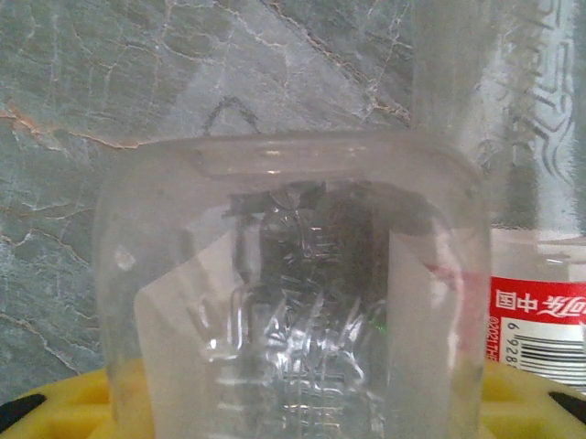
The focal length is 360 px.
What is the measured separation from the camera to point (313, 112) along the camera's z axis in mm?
125

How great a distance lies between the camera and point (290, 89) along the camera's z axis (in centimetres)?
12.4

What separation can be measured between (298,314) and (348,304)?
0.058ft

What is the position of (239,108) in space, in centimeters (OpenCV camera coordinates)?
(-1.7, -3.9, 12.5)

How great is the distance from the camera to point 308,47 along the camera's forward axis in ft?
0.40

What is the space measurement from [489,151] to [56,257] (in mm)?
163

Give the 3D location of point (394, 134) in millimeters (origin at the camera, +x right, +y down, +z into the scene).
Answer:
(37, -30, 127)

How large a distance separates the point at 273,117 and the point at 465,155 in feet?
0.23

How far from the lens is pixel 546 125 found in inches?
4.99

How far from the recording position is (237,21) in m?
0.12

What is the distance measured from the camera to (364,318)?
126 millimetres

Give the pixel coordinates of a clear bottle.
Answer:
(293, 293)

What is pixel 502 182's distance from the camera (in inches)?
5.11

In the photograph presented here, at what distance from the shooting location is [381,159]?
12.7 cm
